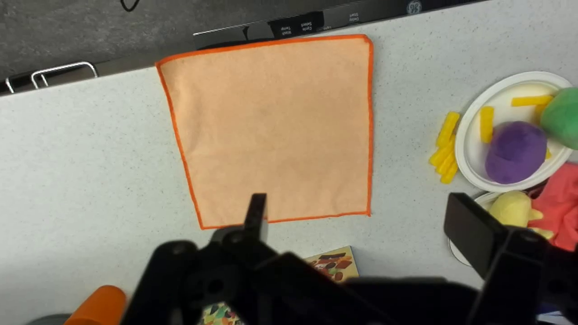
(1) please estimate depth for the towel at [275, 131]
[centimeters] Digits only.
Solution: 47.5
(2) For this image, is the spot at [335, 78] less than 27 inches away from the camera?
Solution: yes
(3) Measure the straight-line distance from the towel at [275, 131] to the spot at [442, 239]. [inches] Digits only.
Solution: 13.4
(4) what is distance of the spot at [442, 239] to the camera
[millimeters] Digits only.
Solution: 563
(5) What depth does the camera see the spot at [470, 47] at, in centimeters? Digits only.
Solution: 43.1
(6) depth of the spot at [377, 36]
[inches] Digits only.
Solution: 16.6
